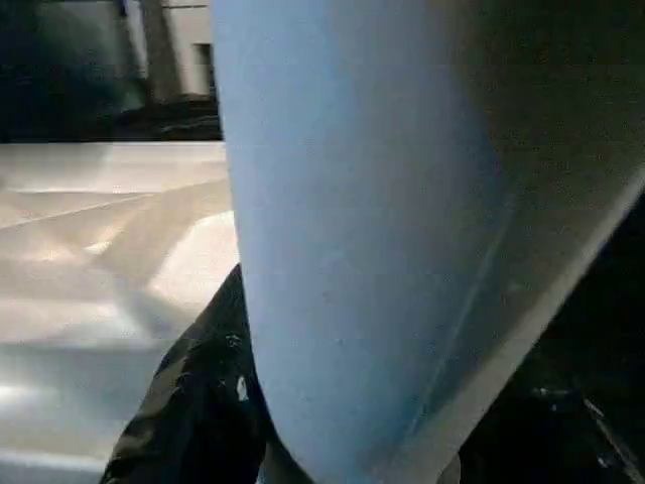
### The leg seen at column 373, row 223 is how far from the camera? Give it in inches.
1.8 in.

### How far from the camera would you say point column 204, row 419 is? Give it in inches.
2.4 in.

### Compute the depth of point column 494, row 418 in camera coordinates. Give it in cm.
6.7 cm.

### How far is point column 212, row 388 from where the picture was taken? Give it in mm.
64 mm.

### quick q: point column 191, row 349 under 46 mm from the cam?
No.

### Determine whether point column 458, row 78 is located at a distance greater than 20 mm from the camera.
Yes.

